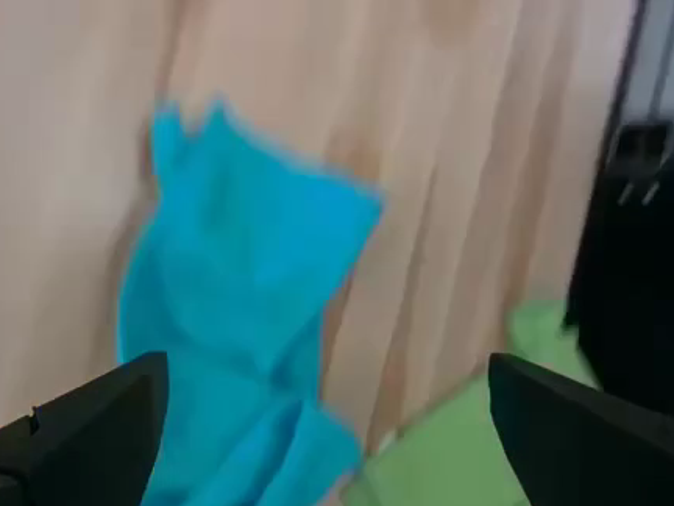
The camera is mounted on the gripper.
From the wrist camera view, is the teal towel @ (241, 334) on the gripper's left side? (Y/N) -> Y.
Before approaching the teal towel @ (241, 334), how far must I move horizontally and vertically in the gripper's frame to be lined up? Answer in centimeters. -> left 3.3 / down 5.8
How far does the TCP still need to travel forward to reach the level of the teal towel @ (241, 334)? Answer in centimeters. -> 14.2
